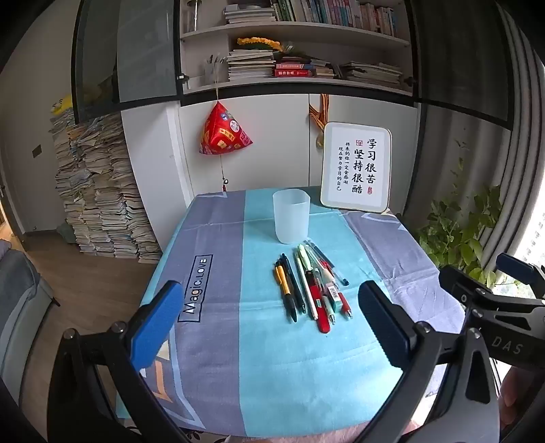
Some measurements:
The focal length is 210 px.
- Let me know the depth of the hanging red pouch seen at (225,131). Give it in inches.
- Roughly 25.3 in
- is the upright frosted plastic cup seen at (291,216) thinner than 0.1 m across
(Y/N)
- Y
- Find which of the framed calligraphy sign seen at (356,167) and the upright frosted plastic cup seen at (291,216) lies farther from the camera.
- The framed calligraphy sign
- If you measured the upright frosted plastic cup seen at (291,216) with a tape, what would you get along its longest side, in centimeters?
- Roughly 11.7 cm
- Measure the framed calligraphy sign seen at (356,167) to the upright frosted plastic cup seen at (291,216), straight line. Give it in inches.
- Roughly 10.2 in
